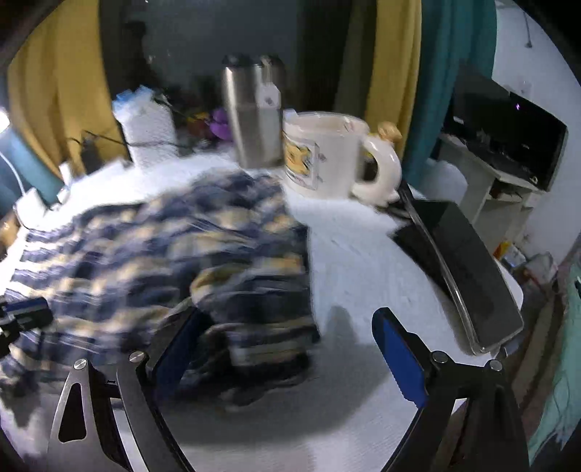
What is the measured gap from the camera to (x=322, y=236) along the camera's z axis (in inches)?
8.08

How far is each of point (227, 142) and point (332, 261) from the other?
1.046 feet

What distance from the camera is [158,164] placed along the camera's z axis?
0.359 m

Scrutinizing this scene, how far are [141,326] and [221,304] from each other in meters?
0.070

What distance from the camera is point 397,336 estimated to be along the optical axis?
0.083 metres

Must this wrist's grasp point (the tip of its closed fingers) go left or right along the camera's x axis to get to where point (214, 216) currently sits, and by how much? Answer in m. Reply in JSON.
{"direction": "left", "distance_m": 0.052}

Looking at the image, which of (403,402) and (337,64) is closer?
(403,402)

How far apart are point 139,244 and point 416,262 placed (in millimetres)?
244

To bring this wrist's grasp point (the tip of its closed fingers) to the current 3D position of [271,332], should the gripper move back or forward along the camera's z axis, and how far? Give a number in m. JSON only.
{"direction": "back", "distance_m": 0.040}

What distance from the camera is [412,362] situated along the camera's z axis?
67mm

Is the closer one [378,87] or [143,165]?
[143,165]

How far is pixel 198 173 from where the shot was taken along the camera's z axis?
1.035 feet

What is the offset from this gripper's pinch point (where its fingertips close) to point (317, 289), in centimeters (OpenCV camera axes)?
(2.0, -0.6, 3.6)

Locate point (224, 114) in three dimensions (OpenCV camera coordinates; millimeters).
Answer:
(-117, -239, 337)

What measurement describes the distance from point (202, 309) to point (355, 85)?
627 mm

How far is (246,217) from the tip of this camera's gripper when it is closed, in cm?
6.2

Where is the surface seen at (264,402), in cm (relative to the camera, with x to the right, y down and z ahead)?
(-1.5, 9.1, 10.9)

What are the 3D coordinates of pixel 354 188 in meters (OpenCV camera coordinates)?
(0.073, -0.067, 0.239)

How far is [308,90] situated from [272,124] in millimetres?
395

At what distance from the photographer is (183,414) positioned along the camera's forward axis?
0.324 ft

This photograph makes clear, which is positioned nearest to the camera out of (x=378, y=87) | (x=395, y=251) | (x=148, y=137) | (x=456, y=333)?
(x=456, y=333)

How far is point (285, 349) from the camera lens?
88 millimetres

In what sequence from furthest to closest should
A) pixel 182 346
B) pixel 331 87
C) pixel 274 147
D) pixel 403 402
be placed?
pixel 331 87, pixel 274 147, pixel 403 402, pixel 182 346

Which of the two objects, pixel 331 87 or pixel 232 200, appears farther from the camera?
pixel 331 87

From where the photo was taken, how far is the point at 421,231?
0.605ft

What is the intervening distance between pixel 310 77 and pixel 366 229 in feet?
1.716

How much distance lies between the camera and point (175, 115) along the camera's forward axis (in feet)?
1.138
